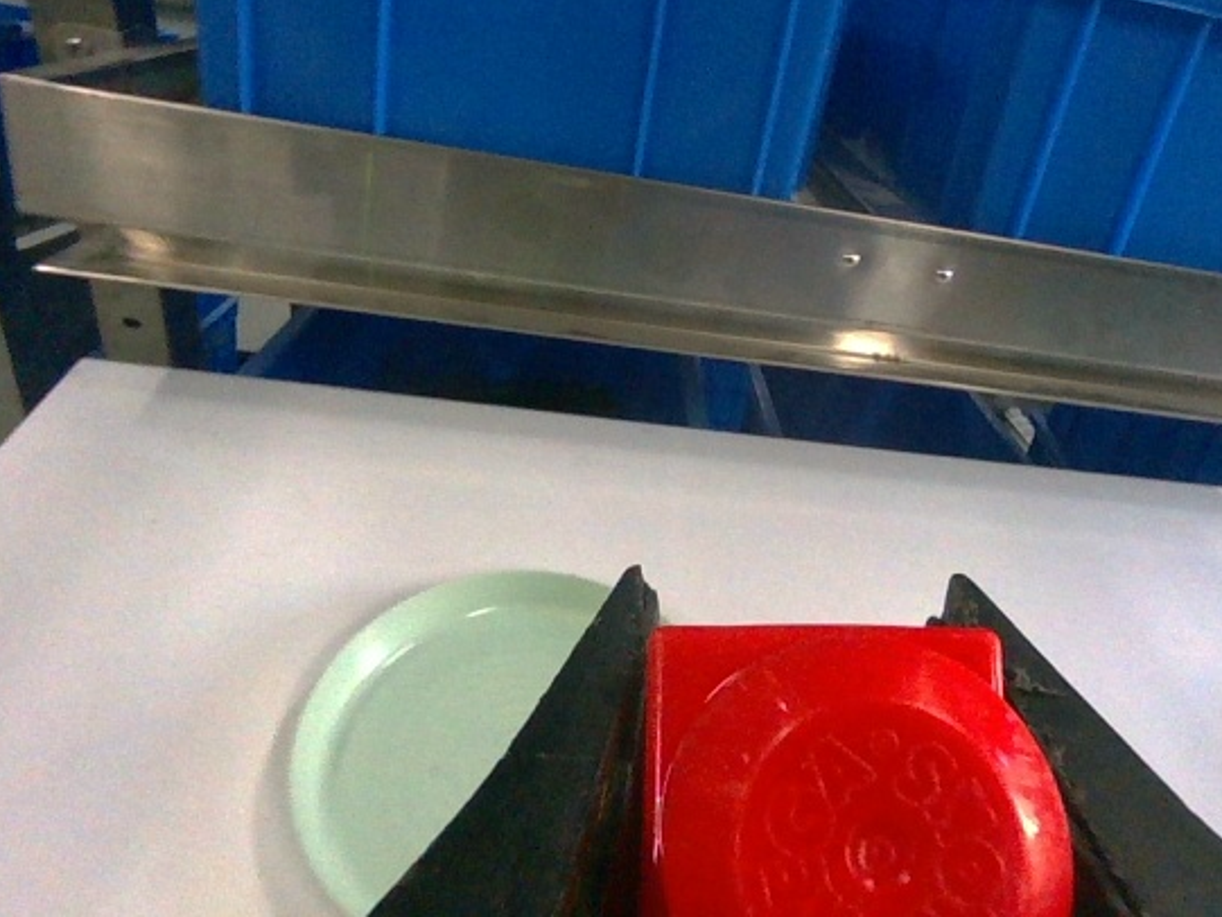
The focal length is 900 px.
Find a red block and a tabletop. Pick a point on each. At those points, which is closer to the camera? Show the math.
Red block: pixel (845, 769), depth ≈ 6.5 cm
Tabletop: pixel (204, 581), depth ≈ 43.2 cm
Compare the depths: 6.5 < 43.2
Answer: red block
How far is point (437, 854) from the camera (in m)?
0.060
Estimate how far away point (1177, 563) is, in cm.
59.6
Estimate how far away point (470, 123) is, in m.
0.462
